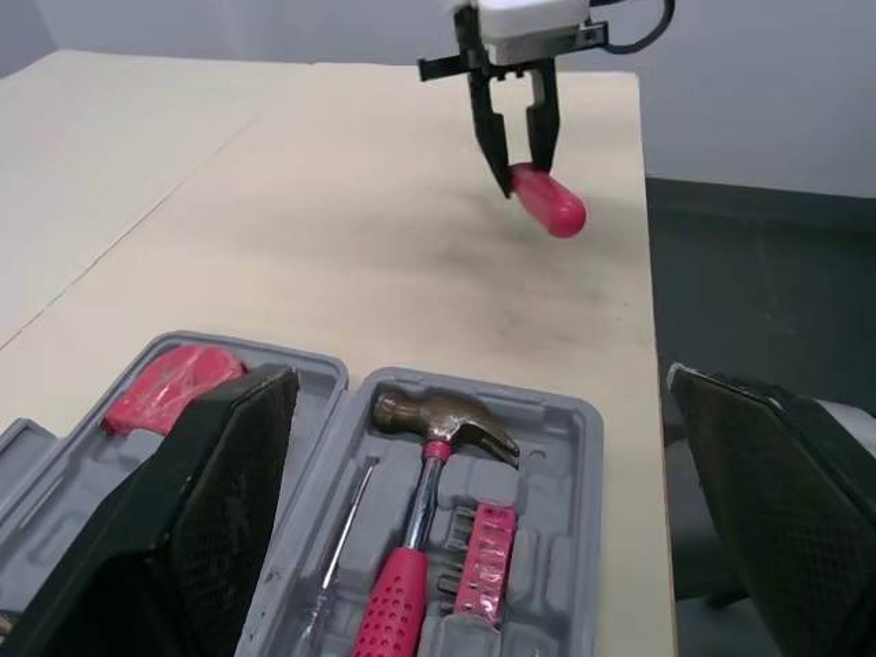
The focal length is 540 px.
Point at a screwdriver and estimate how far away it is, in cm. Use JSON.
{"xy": [546, 200], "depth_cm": 30.8}
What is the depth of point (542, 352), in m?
0.313
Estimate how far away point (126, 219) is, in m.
0.435
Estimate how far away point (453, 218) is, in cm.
41.6
